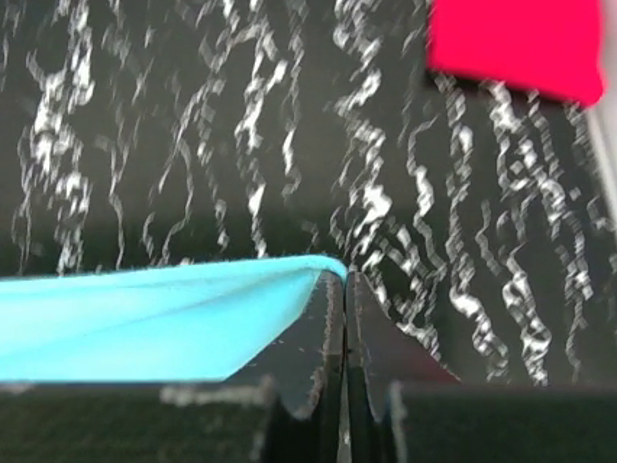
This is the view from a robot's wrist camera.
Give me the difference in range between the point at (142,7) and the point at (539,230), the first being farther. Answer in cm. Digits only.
9.4
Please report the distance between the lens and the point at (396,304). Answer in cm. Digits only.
56.0
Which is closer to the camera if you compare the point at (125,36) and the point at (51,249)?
point at (51,249)
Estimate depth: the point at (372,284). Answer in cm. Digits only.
56.7
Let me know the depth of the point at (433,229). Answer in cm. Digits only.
58.7
